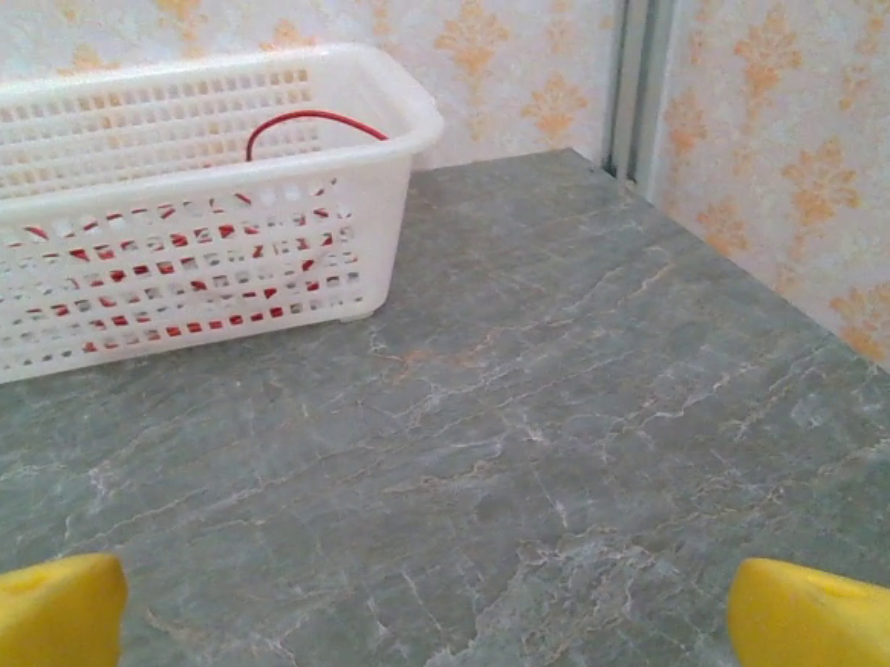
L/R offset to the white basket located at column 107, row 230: Left 0.132 m.
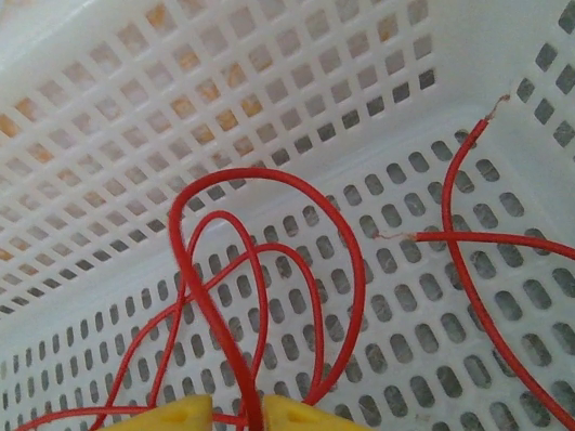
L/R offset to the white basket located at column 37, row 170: Left 0.076 m.
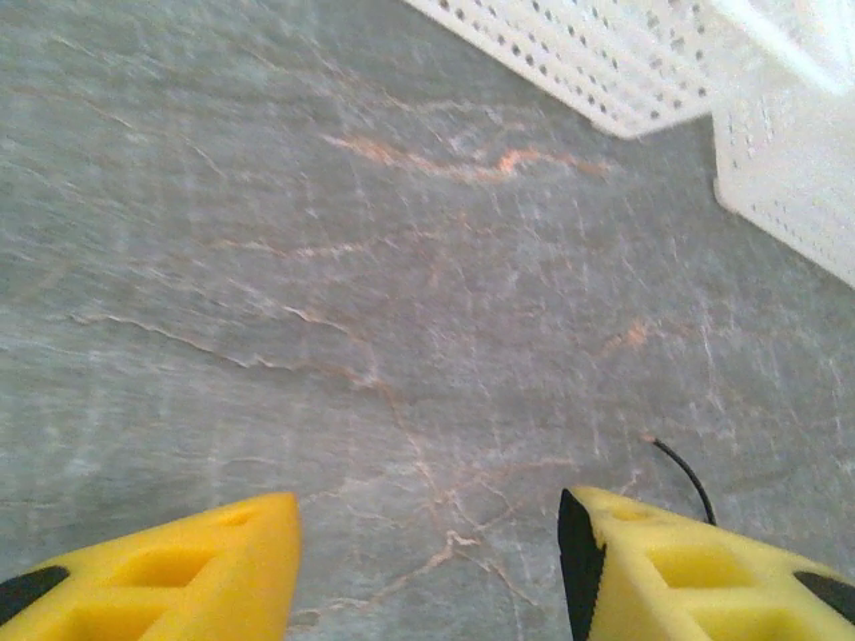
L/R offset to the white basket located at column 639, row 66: Right 0.101 m.
